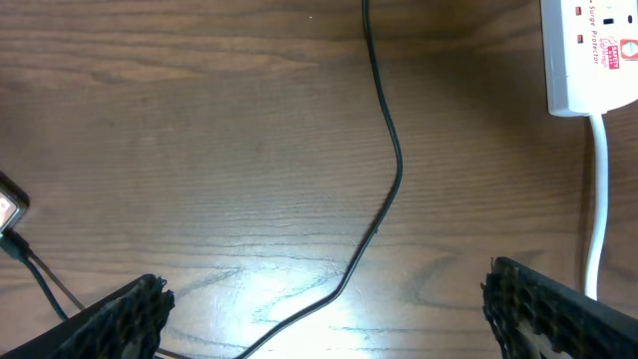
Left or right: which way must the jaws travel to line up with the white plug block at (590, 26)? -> Right.
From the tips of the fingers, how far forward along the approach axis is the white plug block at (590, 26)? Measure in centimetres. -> 21.2 cm.
